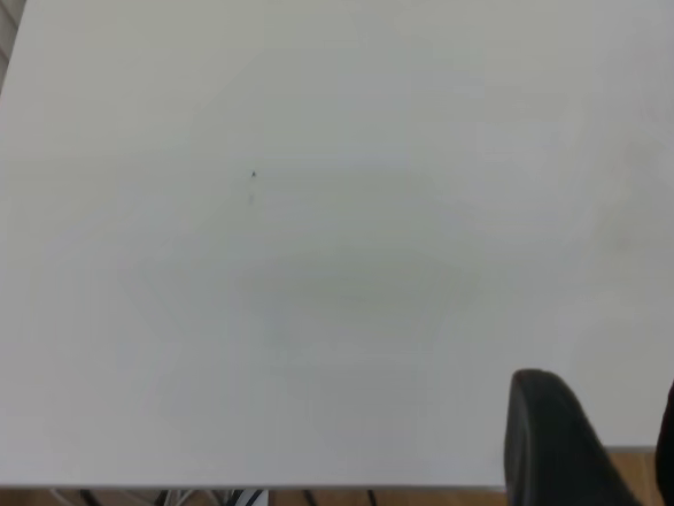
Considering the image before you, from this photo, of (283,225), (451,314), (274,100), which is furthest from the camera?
(274,100)

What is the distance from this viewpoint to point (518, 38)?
23.95 inches

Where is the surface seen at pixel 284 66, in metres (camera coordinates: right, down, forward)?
(-0.045, -0.160, 0.606)

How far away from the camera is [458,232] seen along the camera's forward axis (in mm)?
530

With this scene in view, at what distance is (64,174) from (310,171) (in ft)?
0.642

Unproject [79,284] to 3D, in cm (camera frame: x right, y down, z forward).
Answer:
(-19.0, 2.3, 52.5)

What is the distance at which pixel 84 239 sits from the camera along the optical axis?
0.541 metres

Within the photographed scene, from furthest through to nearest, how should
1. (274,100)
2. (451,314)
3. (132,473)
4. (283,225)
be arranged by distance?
(274,100), (283,225), (451,314), (132,473)

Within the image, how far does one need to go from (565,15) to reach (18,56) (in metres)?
0.476

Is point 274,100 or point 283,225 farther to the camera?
point 274,100

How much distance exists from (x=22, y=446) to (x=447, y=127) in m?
0.391

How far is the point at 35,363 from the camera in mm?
500

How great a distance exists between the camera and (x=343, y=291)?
0.514 metres

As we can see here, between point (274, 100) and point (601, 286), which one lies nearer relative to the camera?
point (601, 286)

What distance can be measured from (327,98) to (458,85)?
0.110 metres

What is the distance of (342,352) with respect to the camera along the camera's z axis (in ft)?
1.619

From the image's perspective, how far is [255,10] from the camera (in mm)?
634

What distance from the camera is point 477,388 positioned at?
0.478 meters

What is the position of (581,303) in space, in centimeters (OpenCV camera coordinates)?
(17.4, 3.6, 50.2)

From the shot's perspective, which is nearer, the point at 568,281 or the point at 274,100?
the point at 568,281

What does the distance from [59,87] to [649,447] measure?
533 mm

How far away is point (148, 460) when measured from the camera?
46.7 cm

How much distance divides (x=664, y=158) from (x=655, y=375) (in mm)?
178
